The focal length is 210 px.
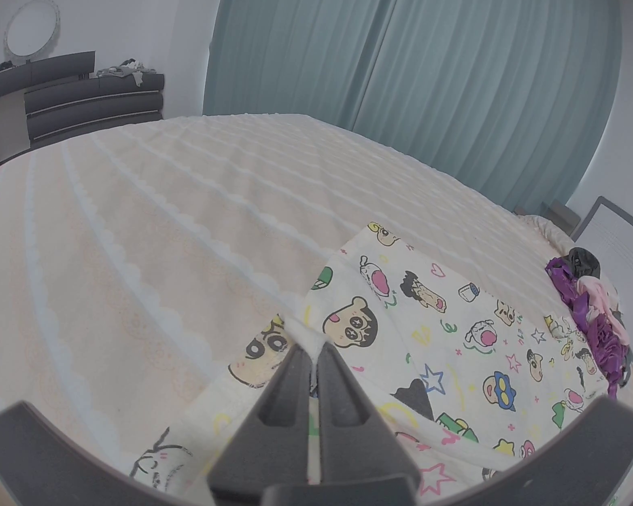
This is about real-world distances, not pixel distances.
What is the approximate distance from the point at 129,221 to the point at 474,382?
369mm

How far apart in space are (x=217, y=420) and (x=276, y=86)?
189.9 centimetres

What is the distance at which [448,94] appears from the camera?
0.97m

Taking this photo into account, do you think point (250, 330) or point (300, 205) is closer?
point (250, 330)

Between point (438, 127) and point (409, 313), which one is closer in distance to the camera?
point (409, 313)

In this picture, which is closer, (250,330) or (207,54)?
(250,330)

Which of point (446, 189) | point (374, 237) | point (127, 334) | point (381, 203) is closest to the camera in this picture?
point (127, 334)

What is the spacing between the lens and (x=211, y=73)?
143.5 cm

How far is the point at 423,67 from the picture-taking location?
931 millimetres

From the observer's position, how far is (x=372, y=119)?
1245 millimetres

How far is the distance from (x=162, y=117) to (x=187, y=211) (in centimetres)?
210.3

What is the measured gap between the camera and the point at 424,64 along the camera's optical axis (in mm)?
919

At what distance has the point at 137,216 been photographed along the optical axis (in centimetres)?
17.9

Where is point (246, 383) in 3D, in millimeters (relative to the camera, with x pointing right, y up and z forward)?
(-38, -73, 103)

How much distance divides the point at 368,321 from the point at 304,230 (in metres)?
0.13

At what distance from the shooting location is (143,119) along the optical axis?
48.25 inches

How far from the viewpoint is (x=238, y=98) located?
1.50 metres

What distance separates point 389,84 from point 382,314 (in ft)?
4.99

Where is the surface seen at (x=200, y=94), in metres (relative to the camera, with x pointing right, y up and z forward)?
(-1.150, 1.554, 1.558)

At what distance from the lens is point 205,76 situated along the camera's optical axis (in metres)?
1.46

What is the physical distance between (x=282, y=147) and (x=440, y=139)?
121.7cm

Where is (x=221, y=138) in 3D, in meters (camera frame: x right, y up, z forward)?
(-0.227, 0.271, 0.430)

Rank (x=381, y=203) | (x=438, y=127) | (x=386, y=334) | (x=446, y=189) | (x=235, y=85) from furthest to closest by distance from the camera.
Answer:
(x=235, y=85) > (x=438, y=127) > (x=446, y=189) > (x=381, y=203) > (x=386, y=334)
